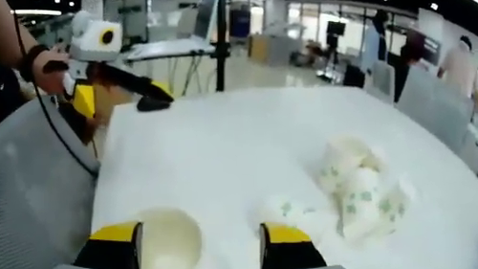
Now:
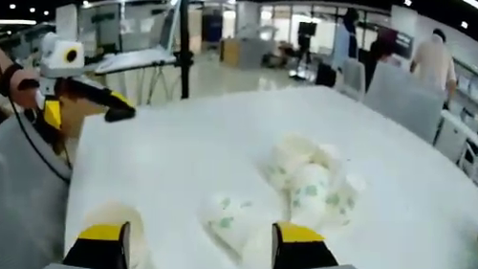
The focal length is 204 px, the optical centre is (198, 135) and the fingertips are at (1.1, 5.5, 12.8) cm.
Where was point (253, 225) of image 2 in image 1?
[317, 232]
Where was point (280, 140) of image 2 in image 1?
[335, 141]
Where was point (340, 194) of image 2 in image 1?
[392, 201]
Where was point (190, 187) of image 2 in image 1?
[237, 186]
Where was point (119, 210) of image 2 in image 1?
[165, 211]
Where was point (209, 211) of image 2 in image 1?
[265, 215]
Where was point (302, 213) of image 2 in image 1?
[357, 220]
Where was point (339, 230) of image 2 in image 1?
[387, 237]
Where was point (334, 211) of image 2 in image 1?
[385, 217]
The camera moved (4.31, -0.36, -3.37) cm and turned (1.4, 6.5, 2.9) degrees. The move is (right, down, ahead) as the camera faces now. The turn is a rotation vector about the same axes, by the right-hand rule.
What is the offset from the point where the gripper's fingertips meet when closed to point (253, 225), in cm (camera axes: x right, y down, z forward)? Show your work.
Same point in image 1: (317, 232)
Lens distortion: too large to triangulate
Estimated depth ≈ 19.9 cm
Right of the camera ≈ 6.0 cm
Down from the camera ≈ 9.7 cm
From the fingertips = (right, down, depth) - fingertips = (6.0, 9.7, 19.9) - (1.1, 5.5, 12.8) = (4.9, 4.2, 7.1) cm
Would closing now pinch that exact spot? no
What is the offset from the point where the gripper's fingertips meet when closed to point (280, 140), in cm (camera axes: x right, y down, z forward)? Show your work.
Same point in image 1: (335, 141)
Lens distortion: too large to triangulate
Estimated depth ≈ 31.6 cm
Right of the camera ≈ 13.5 cm
Down from the camera ≈ 0.8 cm
From the fingertips = (right, down, depth) - fingertips = (13.5, 0.8, 31.6) - (1.1, 5.5, 12.8) = (12.4, -4.7, 18.8) cm
Would closing now pinch that exact spot? no
